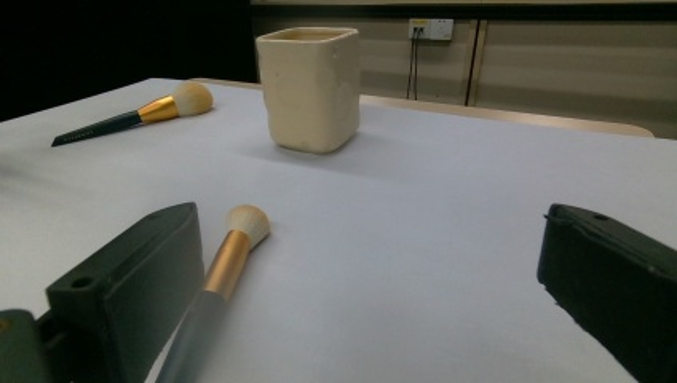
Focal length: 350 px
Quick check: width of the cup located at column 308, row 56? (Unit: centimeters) 9.3cm.
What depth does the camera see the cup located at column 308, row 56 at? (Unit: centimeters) 29.6cm.
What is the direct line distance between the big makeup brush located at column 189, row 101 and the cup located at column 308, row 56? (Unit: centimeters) 23.6cm.
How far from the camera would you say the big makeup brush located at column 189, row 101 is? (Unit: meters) 0.458m.
